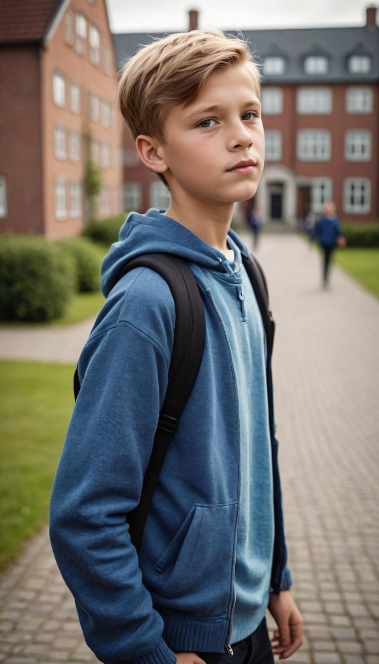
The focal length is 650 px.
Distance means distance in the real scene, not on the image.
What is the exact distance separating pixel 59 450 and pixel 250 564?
4.61m

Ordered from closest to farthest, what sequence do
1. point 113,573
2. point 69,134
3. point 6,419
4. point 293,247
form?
point 113,573, point 6,419, point 69,134, point 293,247

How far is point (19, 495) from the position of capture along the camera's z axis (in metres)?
4.98

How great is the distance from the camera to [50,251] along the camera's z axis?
14.3m

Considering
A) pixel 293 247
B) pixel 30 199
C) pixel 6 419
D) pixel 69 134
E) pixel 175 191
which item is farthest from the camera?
pixel 293 247

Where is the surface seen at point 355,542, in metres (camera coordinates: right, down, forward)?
(1.13, 1.44, 4.43)

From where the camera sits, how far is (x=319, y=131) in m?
50.2

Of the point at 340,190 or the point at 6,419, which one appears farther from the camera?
the point at 340,190

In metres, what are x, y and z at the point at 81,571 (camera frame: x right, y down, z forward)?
(-0.22, 0.49, 1.33)

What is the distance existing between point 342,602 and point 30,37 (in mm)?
16101

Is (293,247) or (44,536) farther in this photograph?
(293,247)

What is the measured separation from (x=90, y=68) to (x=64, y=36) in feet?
26.5

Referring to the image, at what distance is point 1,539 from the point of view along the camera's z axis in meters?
4.35

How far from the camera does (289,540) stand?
4465 millimetres

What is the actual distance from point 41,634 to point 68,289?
11.6 m

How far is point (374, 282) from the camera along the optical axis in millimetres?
20266

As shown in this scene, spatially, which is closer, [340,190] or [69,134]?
[69,134]

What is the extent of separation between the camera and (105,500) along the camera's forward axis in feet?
4.40

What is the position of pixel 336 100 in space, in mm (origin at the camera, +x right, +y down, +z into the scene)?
(11395, -17832, 49969)

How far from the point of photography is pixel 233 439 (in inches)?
60.6

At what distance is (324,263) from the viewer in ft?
59.0

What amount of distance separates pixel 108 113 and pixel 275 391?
30607mm

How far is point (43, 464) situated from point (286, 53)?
51.6m
